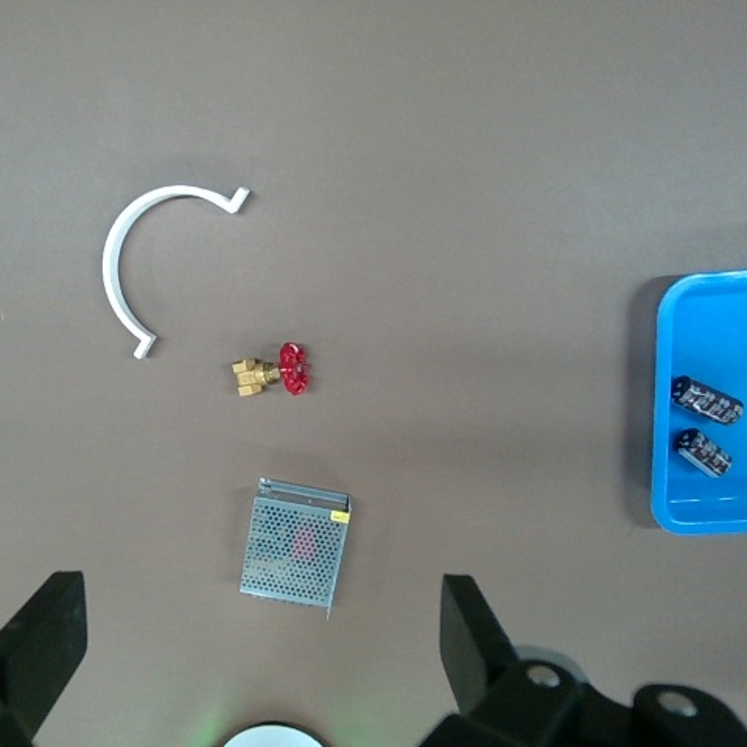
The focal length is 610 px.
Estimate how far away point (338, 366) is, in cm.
62.4
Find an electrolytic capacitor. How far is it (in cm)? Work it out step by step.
Pixel: (697, 397)
Endpoints: (673, 386), (740, 416)
Span in pixels = sqrt((740 - 673)**2 + (416 - 386)**2) = 73 px
Physical span ~ 6.8 cm
Distance = focal length * physical span / span in pixels = 610 * 6.8 / 73 = 56.8 cm
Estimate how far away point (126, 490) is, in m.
0.66
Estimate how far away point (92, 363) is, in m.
0.64
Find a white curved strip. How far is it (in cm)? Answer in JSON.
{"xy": [117, 234], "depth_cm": 59.1}
